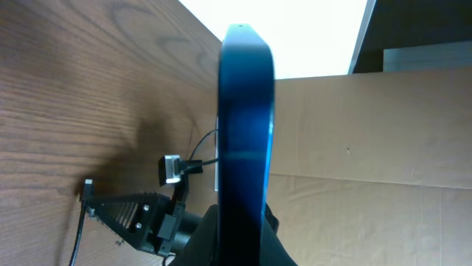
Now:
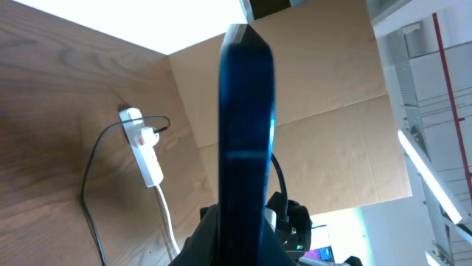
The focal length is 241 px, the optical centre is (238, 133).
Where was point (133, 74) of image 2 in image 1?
hidden
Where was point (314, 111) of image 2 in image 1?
[391, 179]
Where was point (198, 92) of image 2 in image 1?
[277, 121]
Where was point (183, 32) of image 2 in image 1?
[287, 65]
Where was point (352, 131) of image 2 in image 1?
[429, 216]
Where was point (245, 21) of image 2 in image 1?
[346, 73]
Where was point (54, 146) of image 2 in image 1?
[172, 126]
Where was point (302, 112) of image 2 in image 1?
[377, 176]
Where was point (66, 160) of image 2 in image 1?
[174, 141]
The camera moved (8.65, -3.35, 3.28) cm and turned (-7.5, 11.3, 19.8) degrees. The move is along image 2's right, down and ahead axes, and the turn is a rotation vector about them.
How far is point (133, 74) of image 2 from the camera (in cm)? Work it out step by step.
In image 1: hidden, so can't triangulate
Depth by eye ≈ 70.8 cm
